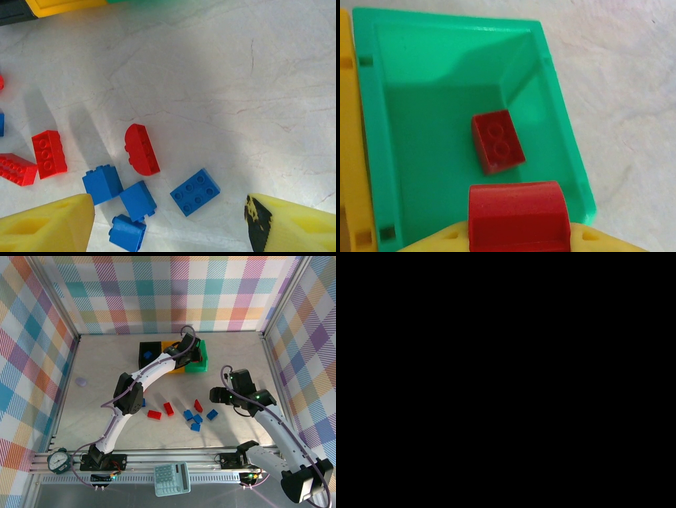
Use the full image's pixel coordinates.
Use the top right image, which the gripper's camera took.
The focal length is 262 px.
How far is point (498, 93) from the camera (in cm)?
24.7
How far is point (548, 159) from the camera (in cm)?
18.9
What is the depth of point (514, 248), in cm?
7.8
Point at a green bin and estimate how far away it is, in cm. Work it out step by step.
Pixel: (566, 147)
Opposite edges: (365, 133), (565, 106)
Size in pixels = √((565 − 365)² + (133 − 106)²) = 202 px
Actual size ≈ 11.9 cm
Depth = focal length × actual size / size in pixels = 262 × 11.9 / 202 = 15.4 cm
